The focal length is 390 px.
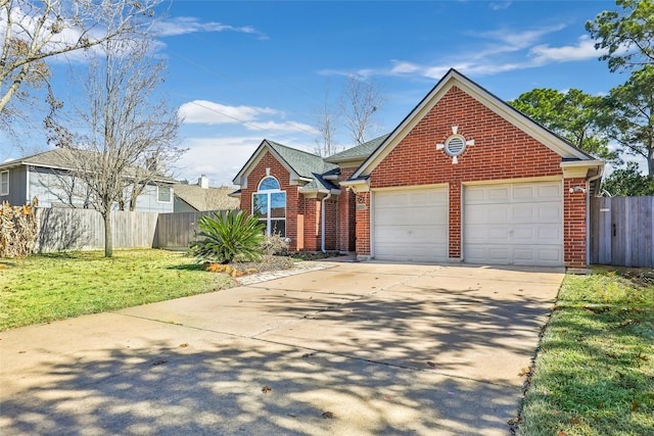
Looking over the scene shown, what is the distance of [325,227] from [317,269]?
5901 mm

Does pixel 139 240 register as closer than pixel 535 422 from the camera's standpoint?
No

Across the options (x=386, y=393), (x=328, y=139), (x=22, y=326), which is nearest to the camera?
(x=386, y=393)

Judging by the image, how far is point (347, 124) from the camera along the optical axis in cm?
3300

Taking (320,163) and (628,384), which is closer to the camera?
(628,384)

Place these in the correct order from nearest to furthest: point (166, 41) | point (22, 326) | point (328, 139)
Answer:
point (22, 326), point (166, 41), point (328, 139)

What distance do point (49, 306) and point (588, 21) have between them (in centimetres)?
2592

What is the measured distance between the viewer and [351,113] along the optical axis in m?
32.7

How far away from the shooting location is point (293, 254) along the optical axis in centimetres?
1538

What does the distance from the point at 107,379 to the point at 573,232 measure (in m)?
10.5

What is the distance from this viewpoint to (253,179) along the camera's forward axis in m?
17.5

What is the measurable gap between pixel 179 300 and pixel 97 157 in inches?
452

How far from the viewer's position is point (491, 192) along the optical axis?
1145cm

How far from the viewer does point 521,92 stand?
30188mm

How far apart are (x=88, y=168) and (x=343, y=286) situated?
1327cm

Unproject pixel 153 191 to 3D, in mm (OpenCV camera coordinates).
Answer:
(-12356, -1895, 27938)

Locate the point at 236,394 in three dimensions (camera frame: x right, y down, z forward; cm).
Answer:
(-72, 141, 311)

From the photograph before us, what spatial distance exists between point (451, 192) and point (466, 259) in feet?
6.80

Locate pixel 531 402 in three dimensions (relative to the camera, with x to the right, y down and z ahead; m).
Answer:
(1.50, 1.35, 2.87)

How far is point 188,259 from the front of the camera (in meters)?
13.9

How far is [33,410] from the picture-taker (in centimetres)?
291

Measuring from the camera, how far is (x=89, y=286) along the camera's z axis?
8.00m
